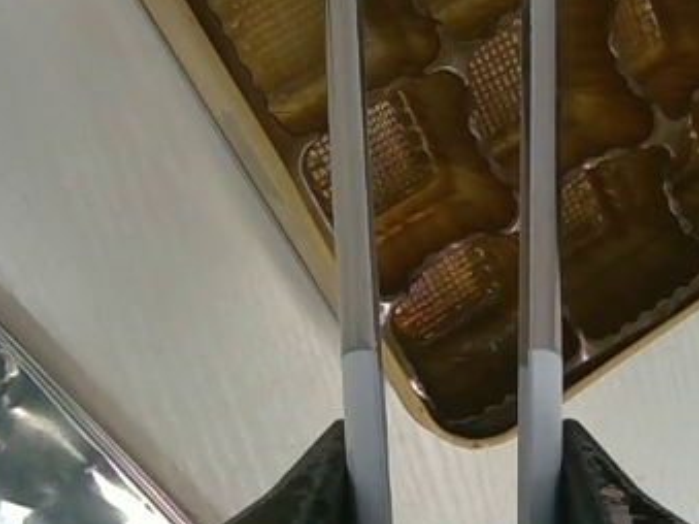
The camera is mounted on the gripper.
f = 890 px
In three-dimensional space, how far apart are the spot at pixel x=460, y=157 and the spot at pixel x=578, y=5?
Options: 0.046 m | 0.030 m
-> 0.046 m
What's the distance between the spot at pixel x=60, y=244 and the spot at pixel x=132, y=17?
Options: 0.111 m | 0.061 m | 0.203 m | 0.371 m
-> 0.061 m
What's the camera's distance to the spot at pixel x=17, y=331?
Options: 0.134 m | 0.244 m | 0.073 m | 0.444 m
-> 0.244 m
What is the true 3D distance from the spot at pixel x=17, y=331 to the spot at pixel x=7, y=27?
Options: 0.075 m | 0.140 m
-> 0.075 m
